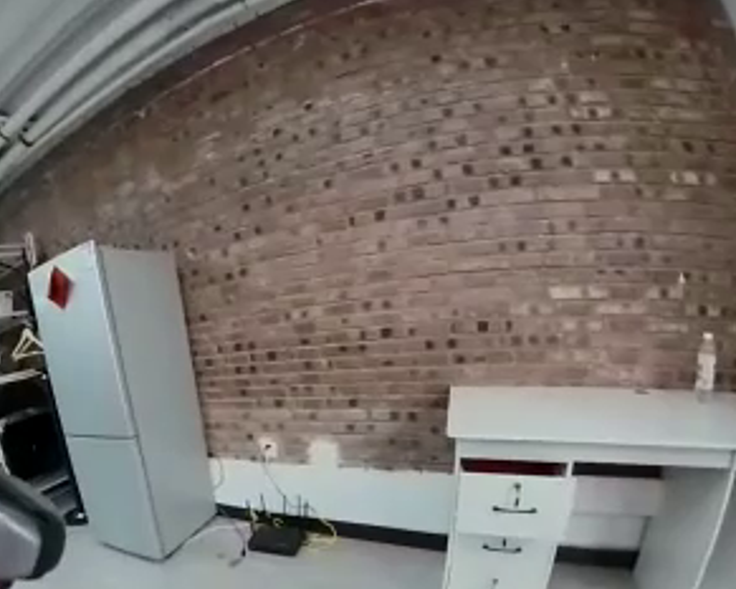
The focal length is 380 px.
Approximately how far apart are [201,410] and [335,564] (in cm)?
105.7

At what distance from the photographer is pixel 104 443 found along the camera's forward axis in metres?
1.338

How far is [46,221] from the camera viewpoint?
2.142m

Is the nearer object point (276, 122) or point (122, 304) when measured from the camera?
point (122, 304)

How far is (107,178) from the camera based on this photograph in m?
2.018

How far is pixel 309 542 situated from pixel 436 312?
1212mm

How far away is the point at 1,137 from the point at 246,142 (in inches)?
61.00

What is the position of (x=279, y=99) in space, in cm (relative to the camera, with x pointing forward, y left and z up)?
(180.8, 34.0, 91.6)

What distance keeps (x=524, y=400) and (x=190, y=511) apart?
5.254ft

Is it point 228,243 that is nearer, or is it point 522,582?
point 522,582

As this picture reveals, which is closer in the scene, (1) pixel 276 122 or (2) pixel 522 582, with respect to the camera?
(2) pixel 522 582

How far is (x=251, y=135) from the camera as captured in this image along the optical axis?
6.018ft

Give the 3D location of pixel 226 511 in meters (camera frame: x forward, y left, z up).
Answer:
(1.815, 0.727, -1.204)

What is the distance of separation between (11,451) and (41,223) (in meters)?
1.669

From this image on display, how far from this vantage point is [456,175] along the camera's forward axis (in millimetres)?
1674

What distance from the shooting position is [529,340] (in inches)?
63.60

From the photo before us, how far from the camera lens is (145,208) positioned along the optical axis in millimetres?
1966

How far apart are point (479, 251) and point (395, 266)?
331 millimetres

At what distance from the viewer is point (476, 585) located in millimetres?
1087

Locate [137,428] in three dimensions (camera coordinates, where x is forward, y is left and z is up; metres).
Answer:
(1.345, 0.946, -0.533)

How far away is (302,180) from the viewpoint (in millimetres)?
1791

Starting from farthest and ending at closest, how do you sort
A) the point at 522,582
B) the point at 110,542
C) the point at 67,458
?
the point at 67,458
the point at 110,542
the point at 522,582

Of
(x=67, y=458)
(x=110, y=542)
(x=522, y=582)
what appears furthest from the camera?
(x=67, y=458)
